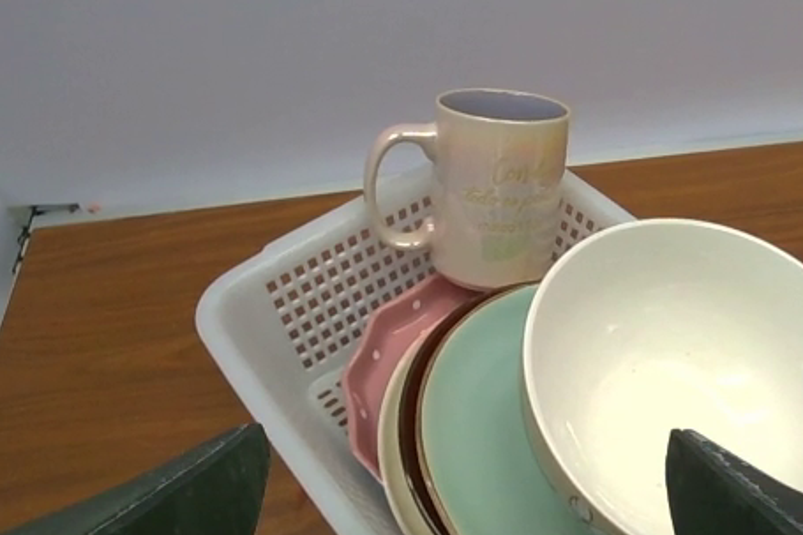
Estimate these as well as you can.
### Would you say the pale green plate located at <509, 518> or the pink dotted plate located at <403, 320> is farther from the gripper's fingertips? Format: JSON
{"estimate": "pink dotted plate"}

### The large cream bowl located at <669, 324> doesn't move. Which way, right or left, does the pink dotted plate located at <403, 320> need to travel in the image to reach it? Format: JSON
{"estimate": "right"}

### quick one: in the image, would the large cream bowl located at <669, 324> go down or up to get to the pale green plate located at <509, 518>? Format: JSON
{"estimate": "down"}

